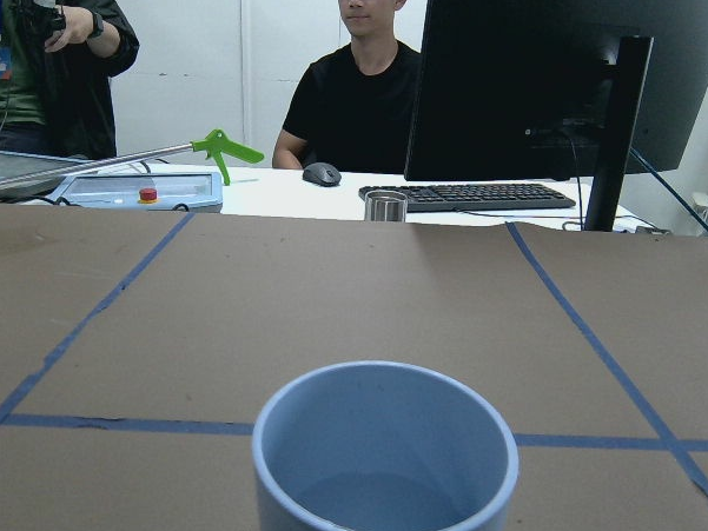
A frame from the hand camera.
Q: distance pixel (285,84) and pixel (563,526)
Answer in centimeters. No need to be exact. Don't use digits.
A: Two hundred forty-three centimetres.
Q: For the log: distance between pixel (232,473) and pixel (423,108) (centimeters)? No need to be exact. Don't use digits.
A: Fifty-four centimetres.
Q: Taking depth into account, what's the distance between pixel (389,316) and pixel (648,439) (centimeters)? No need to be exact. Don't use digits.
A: Twenty-one centimetres.
